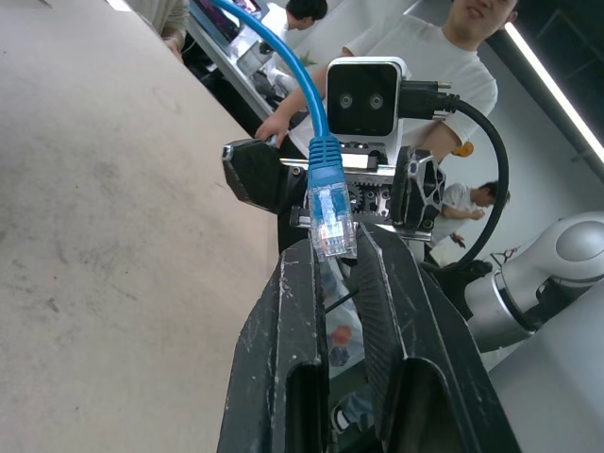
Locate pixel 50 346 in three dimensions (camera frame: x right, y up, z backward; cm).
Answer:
(-12.7, -6.1, -18.6)

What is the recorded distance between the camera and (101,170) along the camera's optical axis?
0.300 metres

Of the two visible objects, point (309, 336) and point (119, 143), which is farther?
point (119, 143)

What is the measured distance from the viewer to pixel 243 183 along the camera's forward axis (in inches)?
7.53

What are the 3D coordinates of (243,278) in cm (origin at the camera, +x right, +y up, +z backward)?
(-5.9, -5.3, -38.4)

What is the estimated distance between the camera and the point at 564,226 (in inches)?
12.00

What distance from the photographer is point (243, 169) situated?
0.187 m

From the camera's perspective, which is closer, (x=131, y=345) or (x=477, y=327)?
(x=131, y=345)

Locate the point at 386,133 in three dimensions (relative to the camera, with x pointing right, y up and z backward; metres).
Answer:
(0.050, 0.056, -0.222)

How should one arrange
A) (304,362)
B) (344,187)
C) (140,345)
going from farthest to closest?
1. (140,345)
2. (344,187)
3. (304,362)

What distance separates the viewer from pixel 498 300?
312 millimetres

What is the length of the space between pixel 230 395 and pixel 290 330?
0.047ft

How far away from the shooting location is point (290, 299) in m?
0.071

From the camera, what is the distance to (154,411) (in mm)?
211

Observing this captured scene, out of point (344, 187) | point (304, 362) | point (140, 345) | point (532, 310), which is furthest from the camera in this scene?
point (532, 310)

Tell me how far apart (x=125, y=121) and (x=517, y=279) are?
1.291ft

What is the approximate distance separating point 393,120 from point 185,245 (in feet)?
0.700

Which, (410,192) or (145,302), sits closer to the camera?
(410,192)

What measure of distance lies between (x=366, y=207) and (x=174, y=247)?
0.620 ft

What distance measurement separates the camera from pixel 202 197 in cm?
41.3

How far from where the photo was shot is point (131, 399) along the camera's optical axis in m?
0.205

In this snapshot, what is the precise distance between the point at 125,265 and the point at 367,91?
0.200 metres

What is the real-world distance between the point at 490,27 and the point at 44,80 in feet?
3.464
